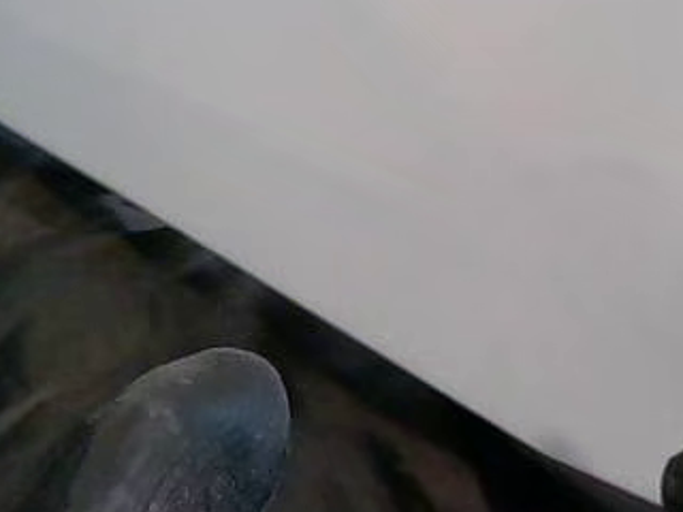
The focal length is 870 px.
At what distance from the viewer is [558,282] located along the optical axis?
0.604ft

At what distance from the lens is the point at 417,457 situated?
25.7 centimetres

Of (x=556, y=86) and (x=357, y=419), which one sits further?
(x=357, y=419)

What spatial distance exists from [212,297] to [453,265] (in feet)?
0.460

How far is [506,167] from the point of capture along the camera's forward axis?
0.181 metres

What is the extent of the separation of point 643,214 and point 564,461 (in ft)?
0.238

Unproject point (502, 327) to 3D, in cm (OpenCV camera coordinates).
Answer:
(3.8, 1.7, 20.2)

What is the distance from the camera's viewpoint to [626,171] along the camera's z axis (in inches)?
6.31

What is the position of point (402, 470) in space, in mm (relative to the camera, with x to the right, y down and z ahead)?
(18, 64, 253)

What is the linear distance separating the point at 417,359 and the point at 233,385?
138mm

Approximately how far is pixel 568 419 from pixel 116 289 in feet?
0.622

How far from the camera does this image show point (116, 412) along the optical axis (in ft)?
0.261

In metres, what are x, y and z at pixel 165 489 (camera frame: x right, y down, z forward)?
(-0.014, 0.020, 0.073)

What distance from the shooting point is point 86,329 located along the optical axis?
0.311 metres

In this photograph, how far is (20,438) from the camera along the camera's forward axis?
0.270m

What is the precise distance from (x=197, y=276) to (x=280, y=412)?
237 millimetres

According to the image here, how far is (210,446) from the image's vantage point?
0.082 metres

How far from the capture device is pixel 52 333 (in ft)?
1.016
